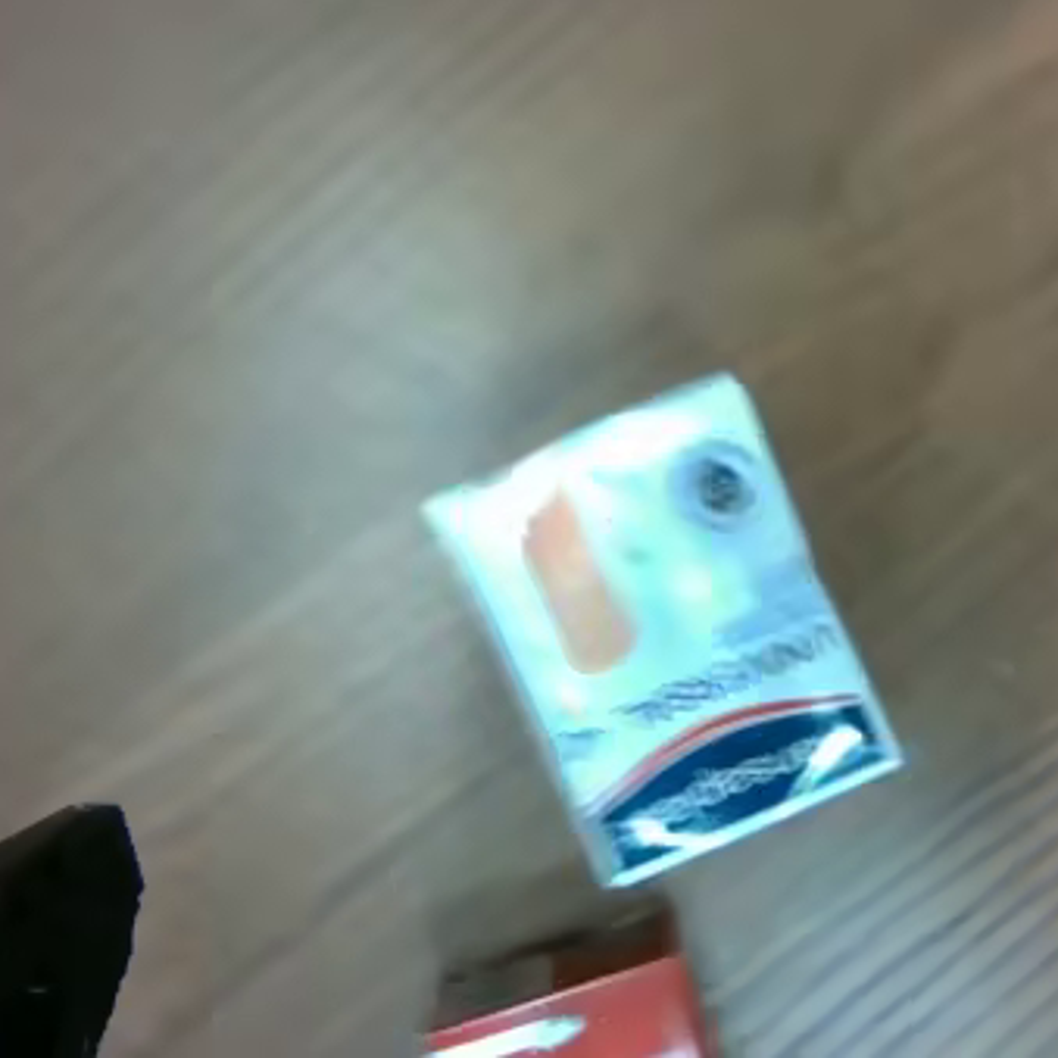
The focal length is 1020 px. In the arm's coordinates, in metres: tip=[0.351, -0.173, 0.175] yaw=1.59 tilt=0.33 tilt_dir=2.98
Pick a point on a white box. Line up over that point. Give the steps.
White box: pixel (660, 622)
Where the gripper would land: (567, 572)
Error right in the picture ≈ 0.022 m
Error up in the picture ≈ -0.012 m
Picture right, in the arm's axes = (cos(yaw), sin(yaw)) = (cos(1.59), sin(1.59)) = (-0.019, 1.000)
Picture up, in the arm's axes = (-sin(yaw), cos(yaw)) = (-1.000, -0.019)
Move = error right × picture right + error up × picture up = 0.022 × (-0.019, 1.000) + (-0.012) × (-1.000, -0.019) = (0.012, 0.022) m
Goal = tip + move = (0.351, -0.173) + (0.012, 0.022) = (0.363, -0.151) m
Length of the move = √(0.012² + 0.022²) = 0.025 m
Already lined up (within 0.02 m)? 0.025 ≥ 0.02, so no
